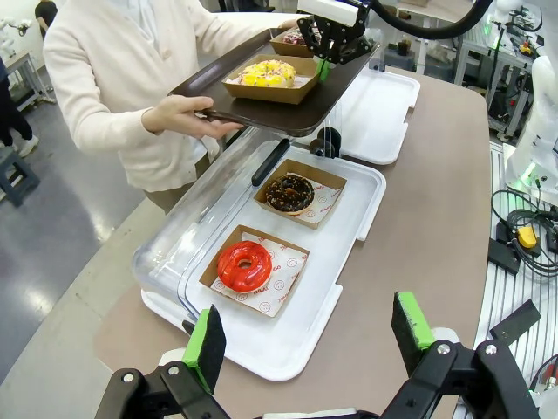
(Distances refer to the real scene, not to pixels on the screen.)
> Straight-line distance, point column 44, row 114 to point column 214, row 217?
362.2 cm
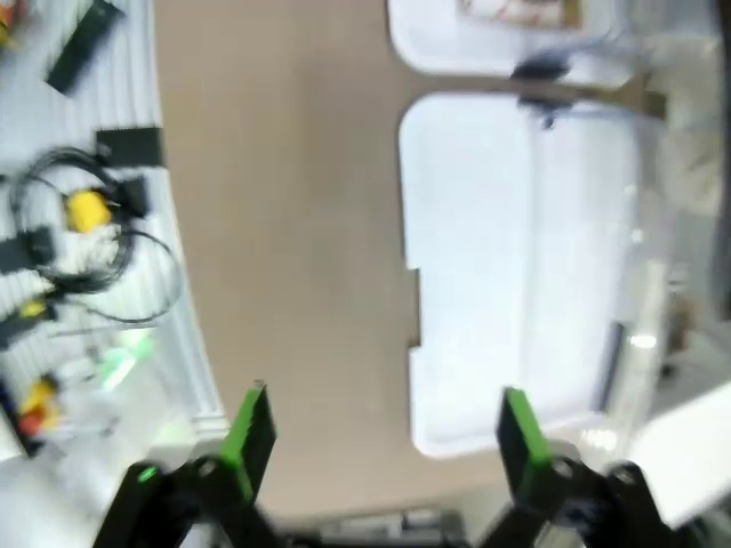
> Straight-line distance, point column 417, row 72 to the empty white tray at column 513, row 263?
24.4 cm
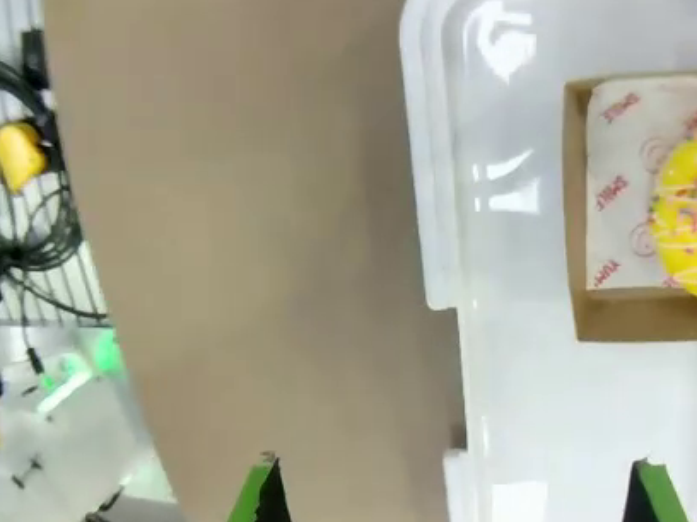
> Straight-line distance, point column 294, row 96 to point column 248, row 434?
24.1 cm
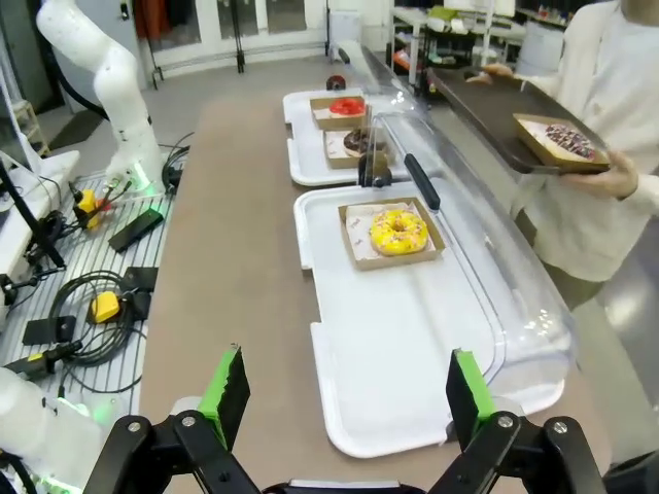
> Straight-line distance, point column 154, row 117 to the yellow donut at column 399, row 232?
315.0 cm
